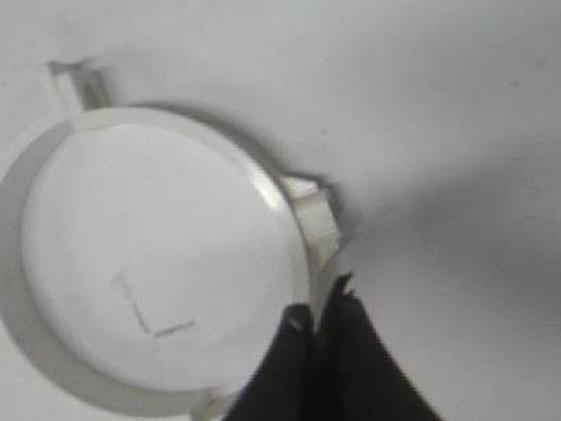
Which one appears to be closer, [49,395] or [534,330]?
[534,330]

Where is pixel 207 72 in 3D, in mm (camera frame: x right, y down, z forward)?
(-26, -48, 234)

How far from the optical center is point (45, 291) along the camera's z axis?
0.259 m

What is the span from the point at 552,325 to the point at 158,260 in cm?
13.9

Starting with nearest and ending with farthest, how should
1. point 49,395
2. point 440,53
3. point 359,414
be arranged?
point 359,414
point 440,53
point 49,395

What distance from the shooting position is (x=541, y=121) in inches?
8.40

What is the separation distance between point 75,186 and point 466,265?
0.144m

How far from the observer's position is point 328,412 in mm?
96

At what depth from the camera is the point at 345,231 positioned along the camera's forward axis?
0.235m

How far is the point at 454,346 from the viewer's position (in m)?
0.232

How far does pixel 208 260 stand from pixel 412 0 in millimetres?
115

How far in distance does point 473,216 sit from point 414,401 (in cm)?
15.0

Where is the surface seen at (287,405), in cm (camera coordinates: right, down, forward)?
(0.1, 2.3, 8.3)

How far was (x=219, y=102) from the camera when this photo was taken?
23.5cm

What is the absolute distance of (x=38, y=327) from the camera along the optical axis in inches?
10.06

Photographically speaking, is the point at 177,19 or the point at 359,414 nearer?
the point at 359,414

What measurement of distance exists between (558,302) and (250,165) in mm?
113

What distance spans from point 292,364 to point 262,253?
14.9cm

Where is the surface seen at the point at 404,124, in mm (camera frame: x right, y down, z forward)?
(42, -29, 223)

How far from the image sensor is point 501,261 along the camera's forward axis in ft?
0.733

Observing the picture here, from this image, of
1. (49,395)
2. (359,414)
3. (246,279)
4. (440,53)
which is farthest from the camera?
(49,395)

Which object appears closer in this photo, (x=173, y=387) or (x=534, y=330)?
(x=534, y=330)

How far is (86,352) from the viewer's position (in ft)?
0.851
